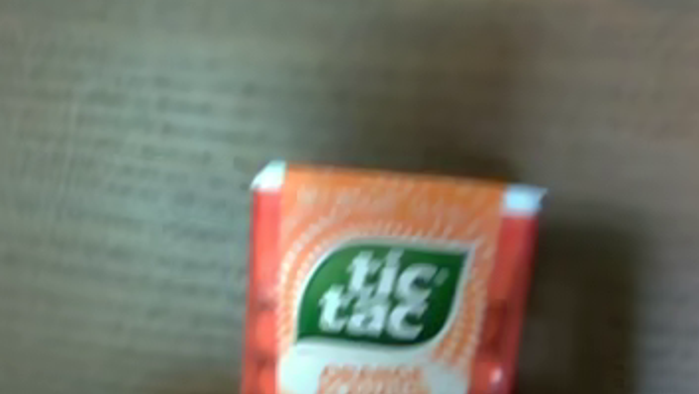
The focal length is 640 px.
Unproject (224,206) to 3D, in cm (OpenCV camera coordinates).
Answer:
(-1.9, 0.2, 9.7)

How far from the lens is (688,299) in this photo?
9.5 centimetres

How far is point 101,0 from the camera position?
0.318 ft

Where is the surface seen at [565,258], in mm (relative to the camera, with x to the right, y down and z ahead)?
(32, 9, 96)

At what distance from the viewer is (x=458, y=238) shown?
8.1 cm

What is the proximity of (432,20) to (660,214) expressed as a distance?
0.044 meters

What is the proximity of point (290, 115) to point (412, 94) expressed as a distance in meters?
0.018

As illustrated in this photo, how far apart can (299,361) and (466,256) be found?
25 millimetres

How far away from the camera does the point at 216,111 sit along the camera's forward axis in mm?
97

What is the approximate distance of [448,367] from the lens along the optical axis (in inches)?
3.23

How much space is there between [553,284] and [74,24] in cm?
8.2

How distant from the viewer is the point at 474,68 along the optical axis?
3.75 inches

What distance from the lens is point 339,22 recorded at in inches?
3.77

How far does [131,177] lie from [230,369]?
33 mm

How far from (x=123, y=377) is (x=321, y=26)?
62mm

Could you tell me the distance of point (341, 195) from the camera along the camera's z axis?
81mm

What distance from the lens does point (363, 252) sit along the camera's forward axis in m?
0.082

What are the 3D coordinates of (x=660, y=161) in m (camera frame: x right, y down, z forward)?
(0.046, -0.005, 0.095)
